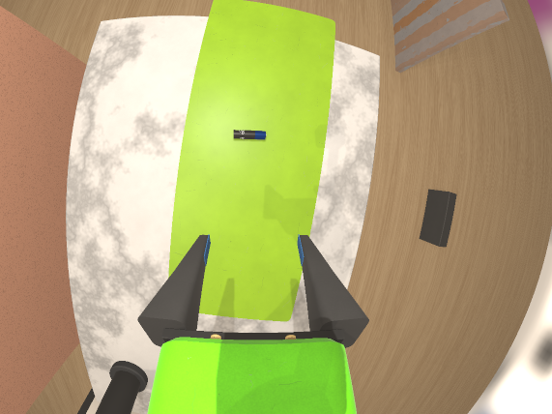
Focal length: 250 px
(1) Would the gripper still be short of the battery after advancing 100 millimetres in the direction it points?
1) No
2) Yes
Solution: 2
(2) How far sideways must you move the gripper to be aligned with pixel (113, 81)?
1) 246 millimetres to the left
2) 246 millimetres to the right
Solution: 1
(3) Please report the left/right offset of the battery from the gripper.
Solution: 8 millimetres to the left
